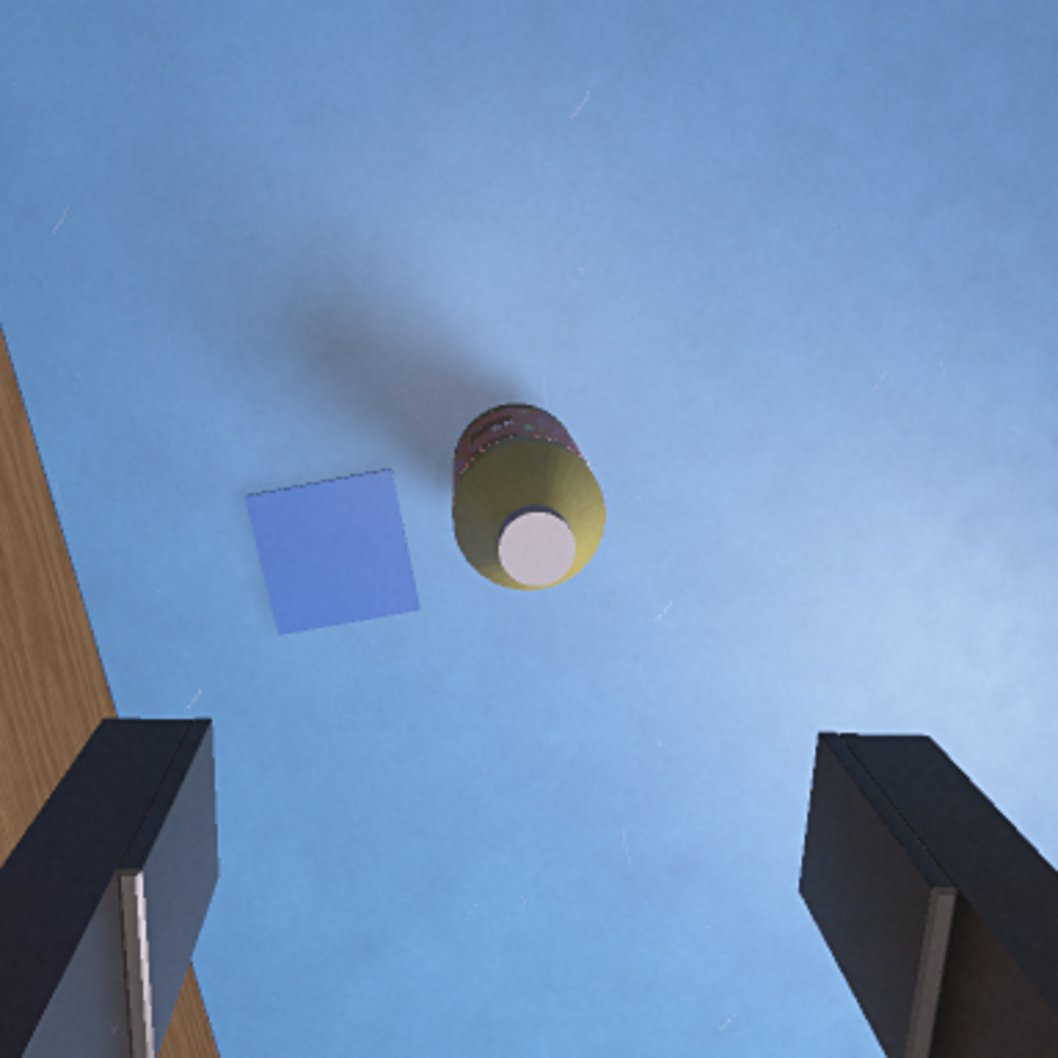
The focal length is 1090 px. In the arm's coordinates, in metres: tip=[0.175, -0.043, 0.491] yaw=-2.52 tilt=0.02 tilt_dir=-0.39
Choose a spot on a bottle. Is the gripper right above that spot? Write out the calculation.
Bottle: pixel (524, 500)
Going straight down, the gripper lands at: (470, 379)
Error right in the image ≈ 0.021 m
Error up in the image ≈ -0.030 m
Image right, in the arm's axes = (cos(yaw), sin(yaw)) = (cos(-2.52), sin(-2.52)) = (-0.813, -0.582)
Image up, in the arm's axes = (-sin(yaw), cos(yaw)) = (0.582, -0.813)
Move = error right · image right + error up · image up = 0.021 · (-0.813, -0.582) + (-0.030) · (0.582, -0.813) = (-0.035, 0.012) m
Target = tip + move = (0.175, -0.043) + (-0.035, 0.012) = (0.140, -0.031) m
Distance to move = √((-0.035)² + 0.012²) = 0.037 m
Lined up (within 0.02 m)? 0.037 ≥ 0.02, so no
